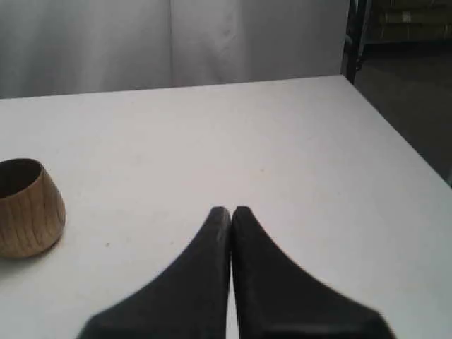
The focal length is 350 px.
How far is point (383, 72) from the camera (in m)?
2.854
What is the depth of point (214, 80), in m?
0.852
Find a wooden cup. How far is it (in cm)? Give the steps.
Pixel: (32, 205)
Edge pixels: (32, 159), (32, 255)
Span in pixels = 255 - 159 = 96 px
True span ≈ 9.2 cm
Depth = focal length · true span / span in pixels = 350 · 9.2 / 96 = 33.5 cm
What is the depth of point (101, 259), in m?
0.338
